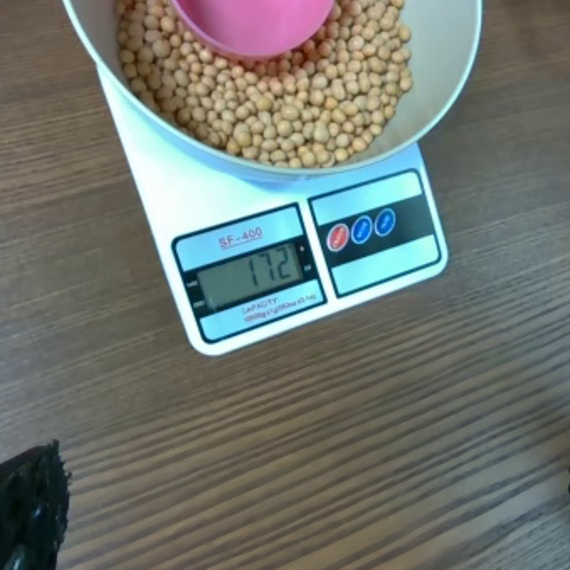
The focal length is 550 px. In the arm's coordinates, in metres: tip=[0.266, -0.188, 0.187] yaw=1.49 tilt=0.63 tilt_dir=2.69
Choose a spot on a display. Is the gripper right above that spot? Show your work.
Display: at (261, 271)
Where the gripper would land: (231, 396)
Error right in the image ≈ 0.011 m
Error up in the image ≈ 0.064 m
Image right, in the arm's axes = (cos(yaw), sin(yaw)) = (cos(1.49), sin(1.49)) = (0.081, 0.997)
Image up, in the arm's axes = (-sin(yaw), cos(yaw)) = (-0.997, 0.081)
Move = error right × image right + error up × image up = 0.011 × (0.081, 0.997) + 0.064 × (-0.997, 0.081) = (-0.063, 0.016) m
Target = tip + move = (0.266, -0.188) + (-0.063, 0.016) = (0.203, -0.172) m
Distance to move = √((-0.063)² + 0.016²) = 0.065 m
Lined up (within 0.02 m)? 0.065 ≥ 0.02, so no
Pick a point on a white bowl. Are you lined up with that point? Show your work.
White bowl: at (441, 14)
Where the gripper would land: (231, 396)
Error right in the image ≈ 0.080 m
Error up in the image ≈ 0.176 m
Image right, in the arm's axes = (cos(yaw), sin(yaw)) = (cos(1.49), sin(1.49)) = (0.081, 0.997)
Image up, in the arm's axes = (-sin(yaw), cos(yaw)) = (-0.997, 0.081)
Move = error right × image right + error up × image up = 0.080 × (0.081, 0.997) + 0.176 × (-0.997, 0.081) = (-0.169, 0.094) m
Target = tip + move = (0.266, -0.188) + (-0.169, 0.094) = (0.097, -0.094) m
Distance to move = √((-0.169)² + 0.094²) = 0.193 m
Lined up (within 0.02 m)? 0.193 ≥ 0.02, so no
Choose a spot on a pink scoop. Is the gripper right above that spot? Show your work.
Pink scoop: at (254, 19)
Where the gripper would land: (231, 396)
Error right in the image ≈ 0.000 m
Error up in the image ≈ 0.185 m
Image right, in the arm's axes = (cos(yaw), sin(yaw)) = (cos(1.49), sin(1.49)) = (0.081, 0.997)
Image up, in the arm's axes = (-sin(yaw), cos(yaw)) = (-0.997, 0.081)
Move = error right × image right + error up × image up = 0.000 × (0.081, 0.997) + 0.185 × (-0.997, 0.081) = (-0.184, 0.015) m
Target = tip + move = (0.266, -0.188) + (-0.184, 0.015) = (0.082, -0.173) m
Distance to move = √((-0.184)² + 0.015²) = 0.185 m
Lined up (within 0.02 m)? 0.185 ≥ 0.02, so no
